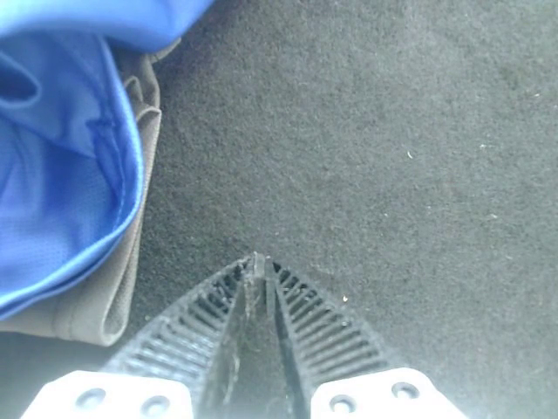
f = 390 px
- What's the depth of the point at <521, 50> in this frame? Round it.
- Roughly 15 cm from the viewpoint.
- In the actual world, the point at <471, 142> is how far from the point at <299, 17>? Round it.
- About 8 cm.
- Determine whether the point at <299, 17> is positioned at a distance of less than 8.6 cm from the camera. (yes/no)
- no
